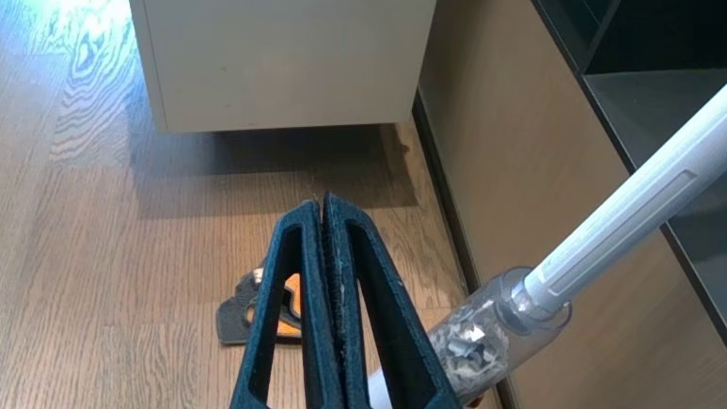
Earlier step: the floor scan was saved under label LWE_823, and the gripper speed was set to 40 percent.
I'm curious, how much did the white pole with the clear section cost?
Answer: The photo can't tell me that.
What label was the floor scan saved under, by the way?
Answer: LWE_823
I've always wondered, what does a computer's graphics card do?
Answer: It produces the images that are shown on the screen.
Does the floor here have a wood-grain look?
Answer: Yes, the floor shows a wood-grain pattern.
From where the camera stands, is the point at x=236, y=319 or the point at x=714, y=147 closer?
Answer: Should be the point at x=714, y=147.
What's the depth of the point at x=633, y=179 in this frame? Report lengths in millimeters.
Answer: I'd say 400 mm.
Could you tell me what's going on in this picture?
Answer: A dark two-fingered gripper is held over a wood-look floor, with a black and orange object near its tips, a white pole with a clear section full of grey bits on the right, and cabinets around.
